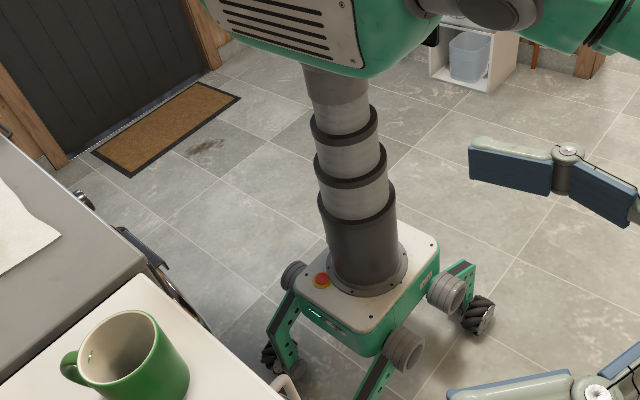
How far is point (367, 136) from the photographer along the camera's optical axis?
828 millimetres

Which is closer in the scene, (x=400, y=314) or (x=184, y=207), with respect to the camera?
(x=400, y=314)

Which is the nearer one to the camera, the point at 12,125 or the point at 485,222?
the point at 485,222

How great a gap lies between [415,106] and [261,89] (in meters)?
0.845

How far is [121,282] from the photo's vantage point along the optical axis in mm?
661

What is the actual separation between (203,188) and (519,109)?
1418 millimetres

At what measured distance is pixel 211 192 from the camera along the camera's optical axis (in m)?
2.047

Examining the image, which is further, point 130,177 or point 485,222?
point 130,177

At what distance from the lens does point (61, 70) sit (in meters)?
2.244

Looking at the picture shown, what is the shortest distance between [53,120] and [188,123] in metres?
0.627

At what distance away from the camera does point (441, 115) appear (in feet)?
7.070

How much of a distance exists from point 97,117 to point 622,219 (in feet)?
8.590

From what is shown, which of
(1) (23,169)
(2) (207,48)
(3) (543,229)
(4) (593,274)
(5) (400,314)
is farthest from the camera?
(2) (207,48)

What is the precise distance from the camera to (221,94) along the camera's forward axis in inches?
101.70

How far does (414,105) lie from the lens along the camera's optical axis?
224.2 centimetres

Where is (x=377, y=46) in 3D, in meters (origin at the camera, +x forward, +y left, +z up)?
(0.559, -0.067, 0.179)

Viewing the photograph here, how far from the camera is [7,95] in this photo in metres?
2.062

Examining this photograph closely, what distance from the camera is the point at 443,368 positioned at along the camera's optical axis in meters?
1.349

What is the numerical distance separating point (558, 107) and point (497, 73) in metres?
0.305

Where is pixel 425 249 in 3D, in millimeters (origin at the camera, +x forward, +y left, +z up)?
(1155, -254, -119)

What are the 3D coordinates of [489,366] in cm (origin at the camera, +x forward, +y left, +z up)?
(133.2, -47.1, -46.3)

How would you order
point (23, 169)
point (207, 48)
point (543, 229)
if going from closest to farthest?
1. point (23, 169)
2. point (543, 229)
3. point (207, 48)

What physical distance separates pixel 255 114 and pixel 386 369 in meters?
1.639
